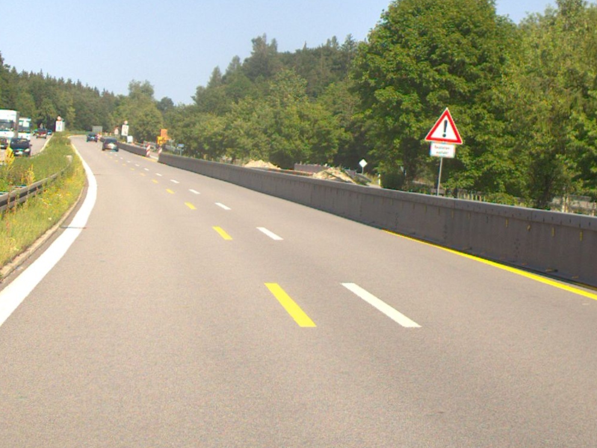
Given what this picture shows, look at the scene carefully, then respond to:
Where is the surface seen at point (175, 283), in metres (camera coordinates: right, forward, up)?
(-1.40, 23.52, -0.68)

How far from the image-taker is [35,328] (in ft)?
57.6

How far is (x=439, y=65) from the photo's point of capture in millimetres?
77955

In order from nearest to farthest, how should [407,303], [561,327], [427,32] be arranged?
[561,327]
[407,303]
[427,32]

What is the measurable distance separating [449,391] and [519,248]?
53.5 ft

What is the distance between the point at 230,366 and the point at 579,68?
44660mm

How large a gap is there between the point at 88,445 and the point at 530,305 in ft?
33.9

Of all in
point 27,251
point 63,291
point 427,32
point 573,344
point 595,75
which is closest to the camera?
point 573,344

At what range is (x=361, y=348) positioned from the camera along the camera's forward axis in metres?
16.2

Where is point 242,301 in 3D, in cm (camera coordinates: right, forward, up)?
(-56, 2080, -78)

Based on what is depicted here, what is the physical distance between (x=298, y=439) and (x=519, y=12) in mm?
69388

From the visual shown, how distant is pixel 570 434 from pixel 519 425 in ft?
1.27

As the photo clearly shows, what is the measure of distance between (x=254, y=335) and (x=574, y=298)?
537 centimetres

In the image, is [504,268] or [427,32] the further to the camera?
[427,32]

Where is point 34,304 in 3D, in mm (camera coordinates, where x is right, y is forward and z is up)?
(-2576, 20003, -780)

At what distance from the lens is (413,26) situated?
79.8 m

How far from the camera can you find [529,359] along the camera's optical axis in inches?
602

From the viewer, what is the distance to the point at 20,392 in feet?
42.6

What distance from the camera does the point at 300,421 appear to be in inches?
466

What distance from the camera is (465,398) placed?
12.9 m

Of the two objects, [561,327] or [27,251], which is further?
[27,251]

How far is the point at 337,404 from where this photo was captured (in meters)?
12.5

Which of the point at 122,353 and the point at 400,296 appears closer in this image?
the point at 122,353
